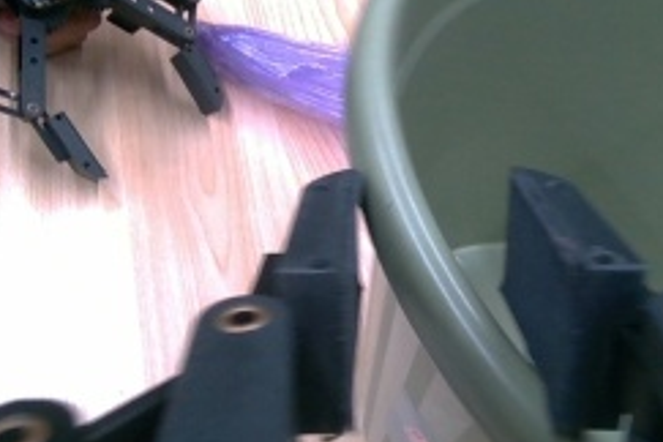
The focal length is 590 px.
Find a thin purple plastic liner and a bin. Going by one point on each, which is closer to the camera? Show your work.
Thin purple plastic liner: pixel (290, 69), depth ≈ 35.8 cm
Bin: pixel (642, 34), depth ≈ 21.0 cm
Compare the depths: 21.0 < 35.8
Answer: bin
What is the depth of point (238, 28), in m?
0.37
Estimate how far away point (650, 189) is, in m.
0.23
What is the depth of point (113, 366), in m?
0.26
